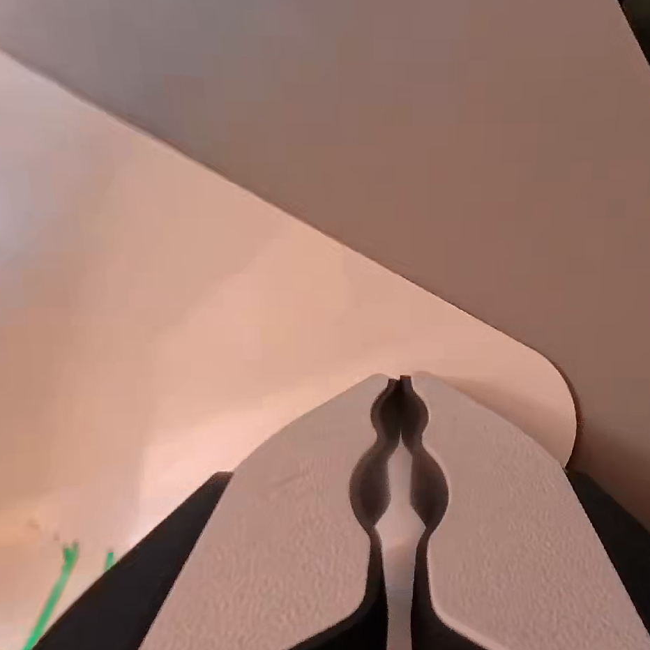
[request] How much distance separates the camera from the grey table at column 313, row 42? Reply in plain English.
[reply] The depth is 190 millimeters.
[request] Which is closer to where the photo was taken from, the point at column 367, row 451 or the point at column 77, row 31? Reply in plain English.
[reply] The closer one is the point at column 367, row 451.
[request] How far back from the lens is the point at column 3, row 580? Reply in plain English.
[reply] The point at column 3, row 580 sits about 168 millimeters away.
